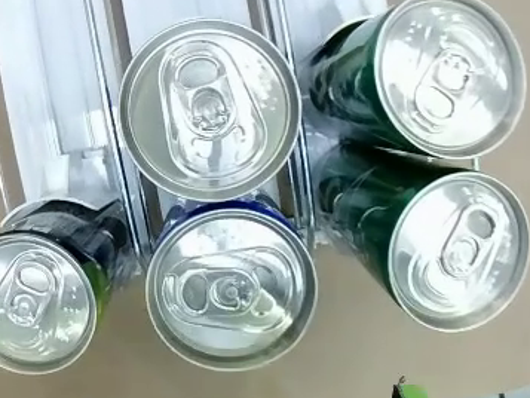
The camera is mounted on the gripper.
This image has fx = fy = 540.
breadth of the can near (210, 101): 5.0 centimetres
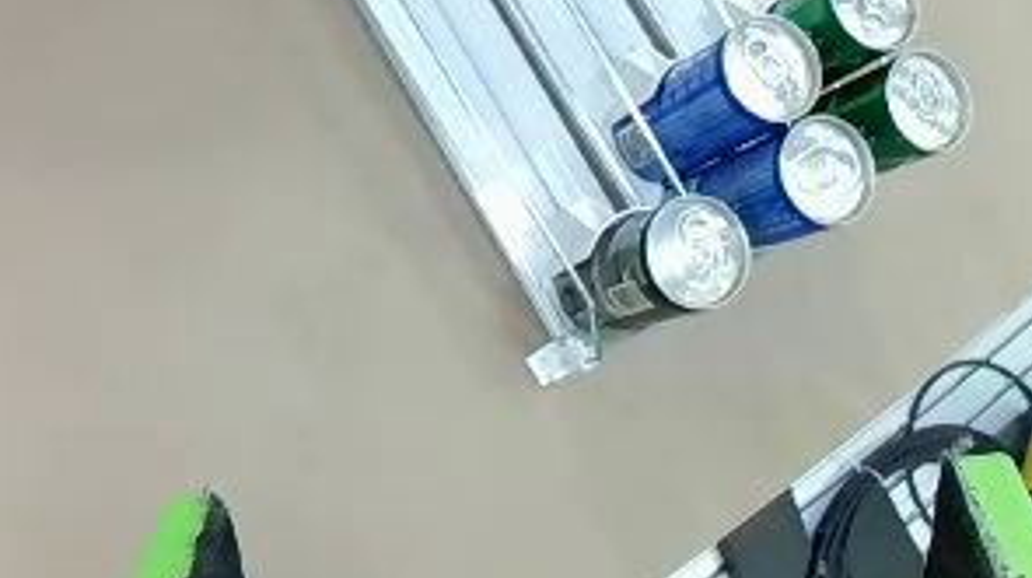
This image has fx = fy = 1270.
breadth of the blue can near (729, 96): 4.9 centimetres
